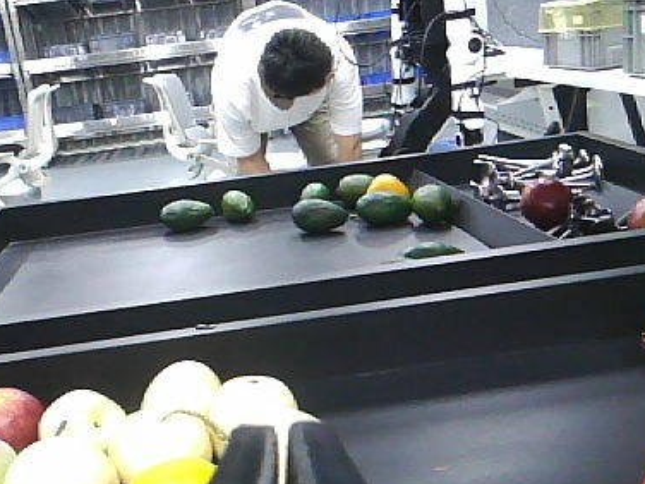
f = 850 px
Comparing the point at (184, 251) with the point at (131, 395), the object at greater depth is the point at (184, 251).
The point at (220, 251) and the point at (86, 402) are 0.7 meters apart.
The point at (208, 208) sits 1.6 meters from the camera.
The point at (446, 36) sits 2.4 meters from the camera.
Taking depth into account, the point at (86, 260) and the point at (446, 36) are 1.4 meters apart.
